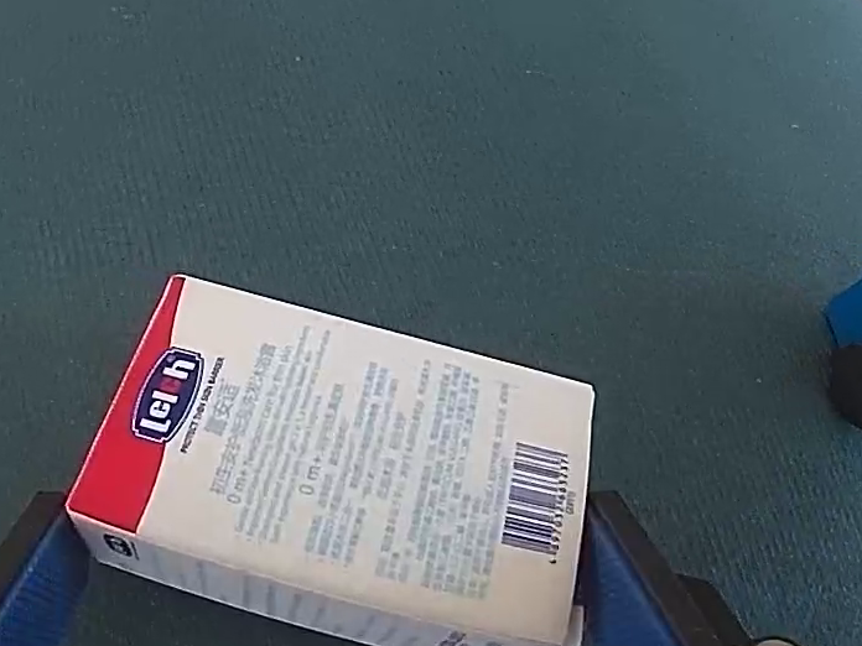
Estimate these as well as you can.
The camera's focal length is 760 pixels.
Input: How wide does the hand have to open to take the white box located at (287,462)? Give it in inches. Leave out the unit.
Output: 1.9
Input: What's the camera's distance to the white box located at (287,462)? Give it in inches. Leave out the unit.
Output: 4.3
